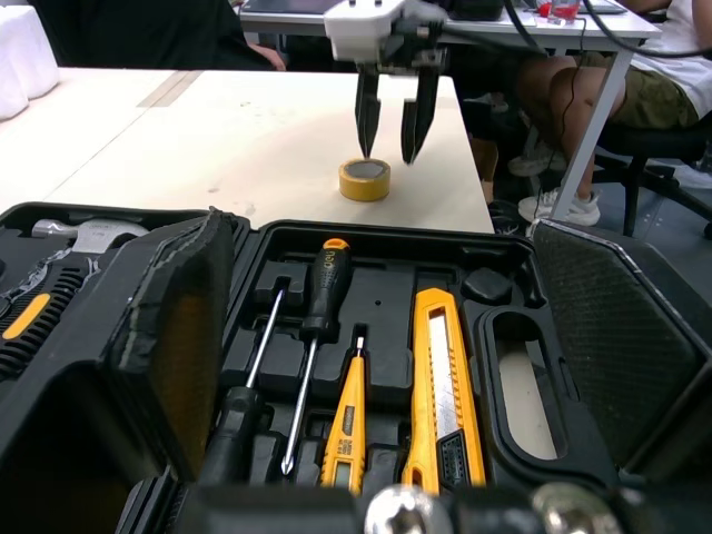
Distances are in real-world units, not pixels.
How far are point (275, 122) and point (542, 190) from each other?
126.1 centimetres

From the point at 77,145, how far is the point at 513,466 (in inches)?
20.20

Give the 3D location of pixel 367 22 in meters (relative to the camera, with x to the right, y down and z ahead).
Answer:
(0.007, -0.153, 0.273)

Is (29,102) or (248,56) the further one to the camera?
(248,56)

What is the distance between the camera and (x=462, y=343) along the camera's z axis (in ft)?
0.771

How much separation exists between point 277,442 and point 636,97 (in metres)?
1.332

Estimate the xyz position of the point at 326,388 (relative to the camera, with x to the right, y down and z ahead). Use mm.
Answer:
(-15, 60, 215)

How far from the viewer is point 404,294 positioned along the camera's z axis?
0.260 meters

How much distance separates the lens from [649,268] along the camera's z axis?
0.067 m

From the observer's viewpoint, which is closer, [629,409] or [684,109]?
[629,409]

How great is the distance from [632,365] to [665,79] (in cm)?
139.2

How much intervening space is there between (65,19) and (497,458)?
0.980 metres

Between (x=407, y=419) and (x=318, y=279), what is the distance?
96mm

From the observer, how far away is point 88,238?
0.296 m

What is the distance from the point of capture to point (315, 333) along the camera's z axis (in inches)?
9.27

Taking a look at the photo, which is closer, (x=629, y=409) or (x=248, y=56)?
(x=629, y=409)

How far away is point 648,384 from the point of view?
0.064 meters

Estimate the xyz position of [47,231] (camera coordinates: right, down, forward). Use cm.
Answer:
(-21.7, -2.4, 30.3)

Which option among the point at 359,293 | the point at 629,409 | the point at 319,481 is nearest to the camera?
the point at 629,409

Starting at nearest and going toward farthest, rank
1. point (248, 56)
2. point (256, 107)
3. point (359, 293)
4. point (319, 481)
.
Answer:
point (319, 481), point (359, 293), point (256, 107), point (248, 56)

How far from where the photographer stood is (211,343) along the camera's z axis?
79mm

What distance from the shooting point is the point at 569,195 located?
126.2cm

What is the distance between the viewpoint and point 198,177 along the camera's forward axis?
1.347 ft
